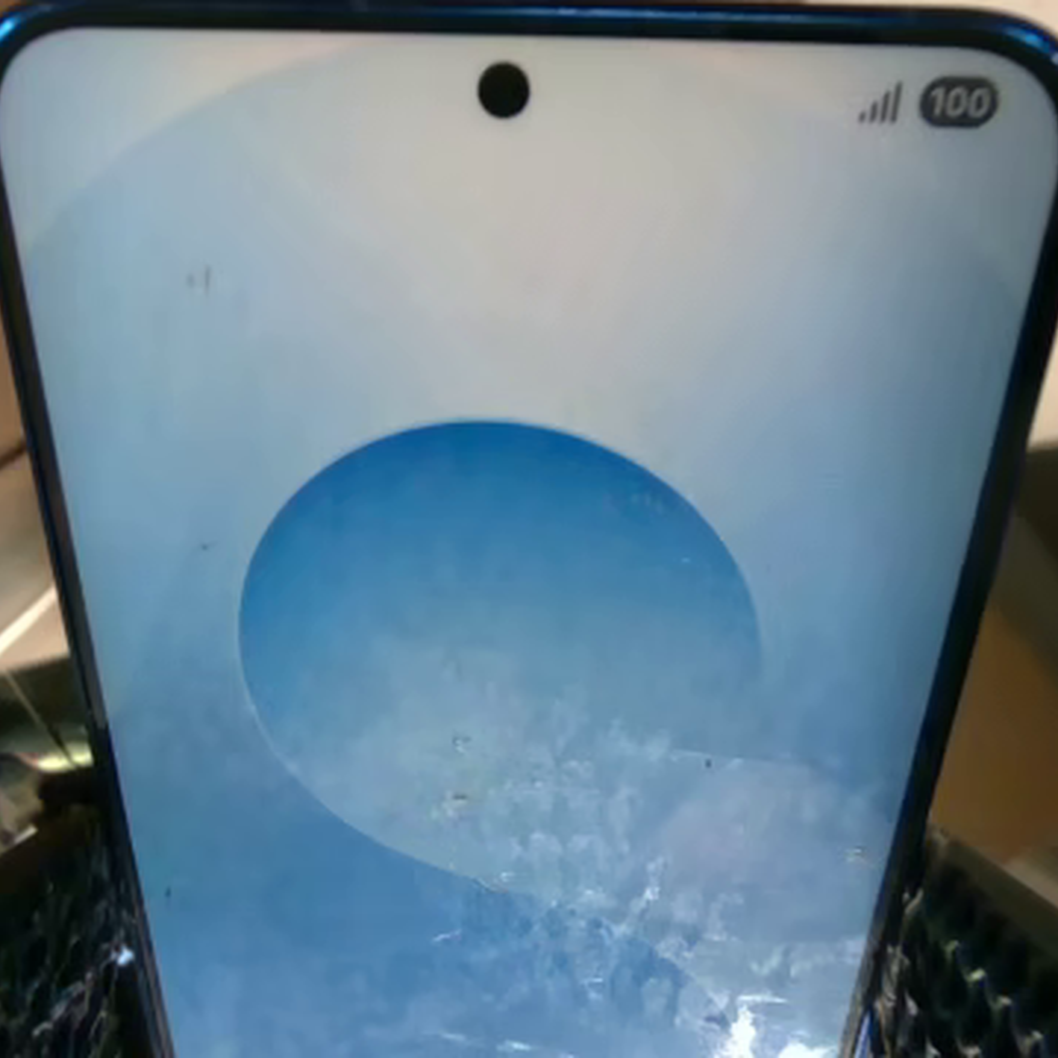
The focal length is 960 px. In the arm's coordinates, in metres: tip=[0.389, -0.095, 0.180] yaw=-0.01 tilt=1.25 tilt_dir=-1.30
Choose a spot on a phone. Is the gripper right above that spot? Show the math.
Phone: pixel (530, 304)
Where the gripper would land: (507, 866)
Offset right in the image ~ 0.033 m
Offset up in the image ~ 0.029 m
Image right, in the arm's axes = (cos(yaw), sin(yaw)) = (cos(-0.01), sin(-0.01)) = (1.000, -0.010)
Image up, in the arm's axes = (-sin(yaw), cos(yaw)) = (0.010, 1.000)
Move = offset right * image right + offset up * image up = 0.033 * (1.000, -0.010) + 0.029 * (0.010, 1.000) = (0.033, 0.029) m
New position = tip + move = (0.389, -0.095) + (0.033, 0.029) = (0.422, -0.066) m
Length of the move = sqrt(0.033**2 + 0.029**2) = 0.044 m
Lined up (within 0.02 m)? 0.044 >= 0.02, so no
